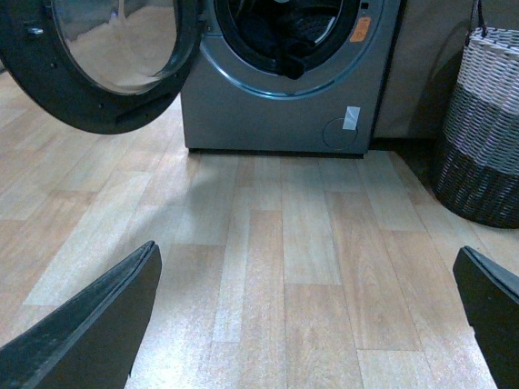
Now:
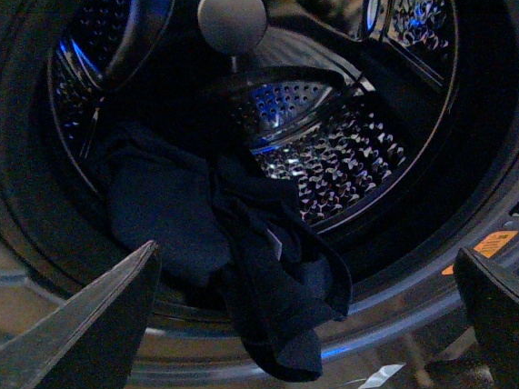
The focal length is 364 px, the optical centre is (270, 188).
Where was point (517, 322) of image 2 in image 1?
on the gripper
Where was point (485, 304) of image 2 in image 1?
on the gripper
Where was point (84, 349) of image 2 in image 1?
on the gripper
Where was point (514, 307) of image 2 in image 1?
on the gripper
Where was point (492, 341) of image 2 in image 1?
on the gripper
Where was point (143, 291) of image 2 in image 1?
on the gripper
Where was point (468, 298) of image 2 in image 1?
on the gripper
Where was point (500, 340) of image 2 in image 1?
on the gripper
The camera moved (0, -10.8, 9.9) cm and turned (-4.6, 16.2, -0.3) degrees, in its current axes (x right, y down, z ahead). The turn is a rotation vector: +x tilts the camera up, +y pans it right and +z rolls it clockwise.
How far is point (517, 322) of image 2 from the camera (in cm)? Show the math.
Match in image 1: it moves with the camera, so can't triangulate
Depth ≈ 7.7 cm
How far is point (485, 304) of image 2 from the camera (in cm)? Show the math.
Match in image 1: it moves with the camera, so can't triangulate
Depth ≈ 8.6 cm
